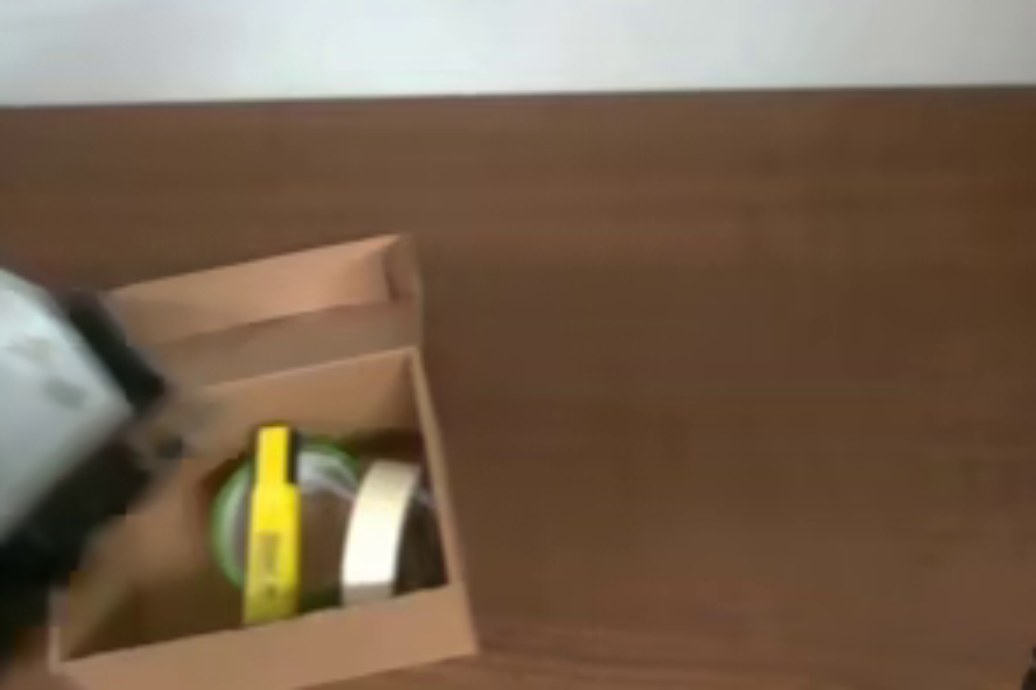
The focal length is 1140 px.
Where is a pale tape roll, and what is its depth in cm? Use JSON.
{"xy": [397, 478], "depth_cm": 57.0}
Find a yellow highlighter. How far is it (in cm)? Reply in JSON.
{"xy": [271, 565], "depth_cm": 57.2}
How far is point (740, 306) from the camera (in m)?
0.707
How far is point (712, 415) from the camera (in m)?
0.666
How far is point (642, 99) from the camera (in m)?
0.815
